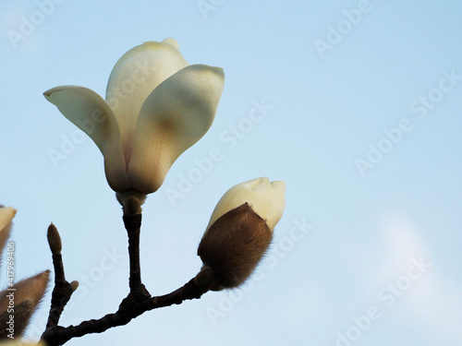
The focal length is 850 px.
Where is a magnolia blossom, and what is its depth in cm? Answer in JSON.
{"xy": [145, 113], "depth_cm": 43.7}
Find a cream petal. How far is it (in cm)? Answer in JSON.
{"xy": [173, 123], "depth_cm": 44.0}
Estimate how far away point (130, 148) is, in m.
0.445
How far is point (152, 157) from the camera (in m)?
0.440
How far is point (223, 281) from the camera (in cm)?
45.6
